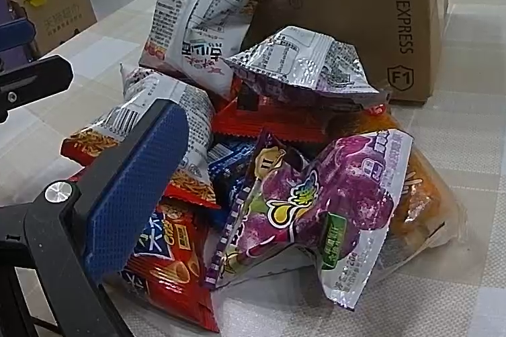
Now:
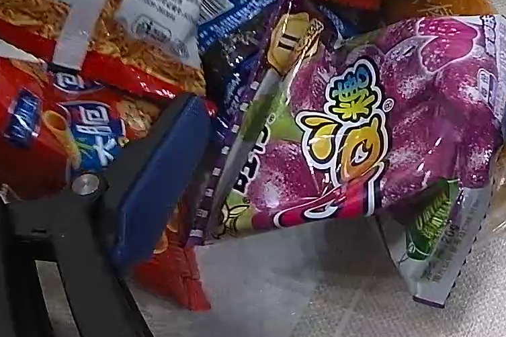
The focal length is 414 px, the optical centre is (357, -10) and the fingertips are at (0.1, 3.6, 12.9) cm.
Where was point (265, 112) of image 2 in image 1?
[250, 202]
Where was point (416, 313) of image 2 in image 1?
[362, 330]
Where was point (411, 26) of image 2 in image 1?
[334, 144]
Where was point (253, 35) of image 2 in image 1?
[245, 164]
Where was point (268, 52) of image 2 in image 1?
[254, 170]
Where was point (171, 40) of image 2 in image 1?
[188, 164]
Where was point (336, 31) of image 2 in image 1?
[301, 159]
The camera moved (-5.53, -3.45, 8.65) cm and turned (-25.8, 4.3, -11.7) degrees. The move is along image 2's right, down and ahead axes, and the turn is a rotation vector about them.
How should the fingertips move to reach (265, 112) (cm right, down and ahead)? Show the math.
Match in image 1: (250, 202)
Lens distortion: too large to triangulate
Depth: about 12.7 cm
Right of the camera: about -3.0 cm
Down from the camera: about 3.9 cm
From the fingertips = (right, down, depth) - fingertips = (-3.0, 3.9, 12.7) - (0.1, 3.6, 12.9) = (-3.1, 0.3, -0.2) cm
Between the fingers? maybe
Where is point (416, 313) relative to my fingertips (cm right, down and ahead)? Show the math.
Match in image 1: (362, 330)
Lens distortion: too large to triangulate
Depth: about 11.0 cm
Right of the camera: about 2.0 cm
Down from the camera: about 11.2 cm
From the fingertips = (right, down, depth) - fingertips = (2.0, 11.2, 11.0) - (0.1, 3.6, 12.9) = (1.9, 7.6, -1.9) cm
Between the fingers? no
